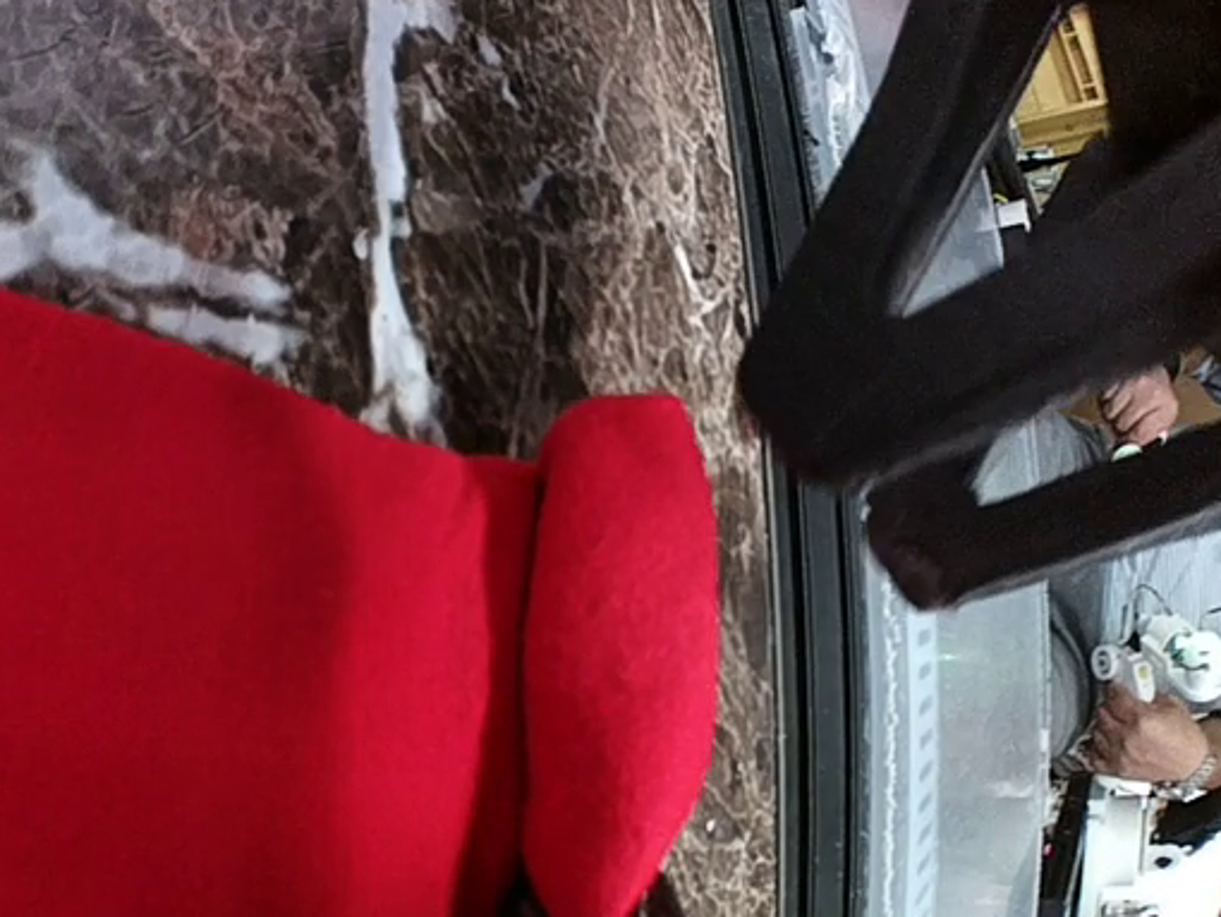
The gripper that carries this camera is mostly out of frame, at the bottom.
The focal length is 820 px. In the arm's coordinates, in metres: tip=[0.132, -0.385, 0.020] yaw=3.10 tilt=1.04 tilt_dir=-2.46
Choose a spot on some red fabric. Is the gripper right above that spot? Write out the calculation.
Red fabric: pixel (204, 748)
Going straight down, the gripper lands at: (525, 883)
Error right in the picture ≈ -0.048 m
Error up in the picture ≈ 0.024 m
Picture right, in the arm's axes = (cos(yaw), sin(yaw)) = (cos(3.10), sin(3.10)) = (-0.999, 0.042)
Picture up, in the arm's axes = (-sin(yaw), cos(yaw)) = (-0.042, -0.999)
Move = error right · picture right + error up · picture up = -0.048 · (-0.999, 0.042) + 0.024 · (-0.042, -0.999) = (0.047, -0.026) m
New position = tip + move = (0.132, -0.385) + (0.047, -0.026) = (0.179, -0.411) m
Distance to move = √(0.047² + (-0.026)²) = 0.054 m
Lined up (within 0.02 m)? 0.054 ≥ 0.02, so no
